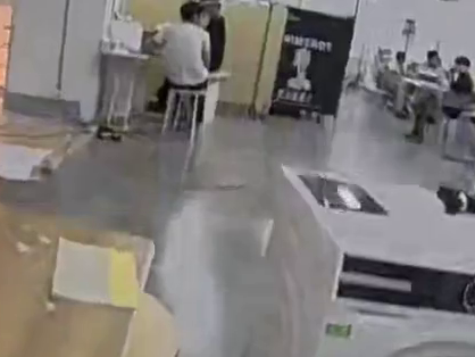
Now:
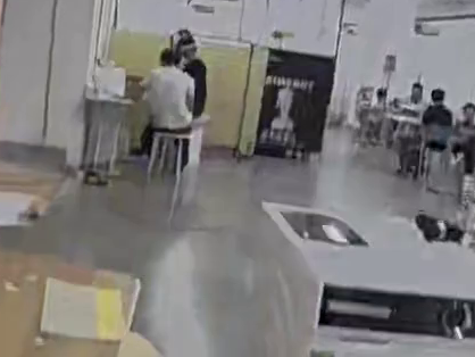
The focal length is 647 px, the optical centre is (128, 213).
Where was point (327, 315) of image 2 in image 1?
[345, 287]
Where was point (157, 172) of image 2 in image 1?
[172, 128]
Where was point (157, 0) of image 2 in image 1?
out of view
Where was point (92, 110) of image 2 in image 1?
[107, 64]
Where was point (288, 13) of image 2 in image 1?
out of view
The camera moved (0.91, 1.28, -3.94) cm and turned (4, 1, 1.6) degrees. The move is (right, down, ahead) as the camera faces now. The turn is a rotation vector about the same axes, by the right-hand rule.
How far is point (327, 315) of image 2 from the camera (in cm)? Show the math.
Match in image 1: (345, 287)
Lens distortion: too large to triangulate
Depth ≈ 116.1 cm
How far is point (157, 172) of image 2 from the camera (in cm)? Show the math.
Match in image 1: (172, 128)
Lens distortion: small
With the camera's turn undone = (172, 128) rotated by (-4, -1, -1.6) degrees = (159, 173)
Disparity in x = 159 − 157 = 2 px, too small to triangulate
Depth ≈ 627.3 cm
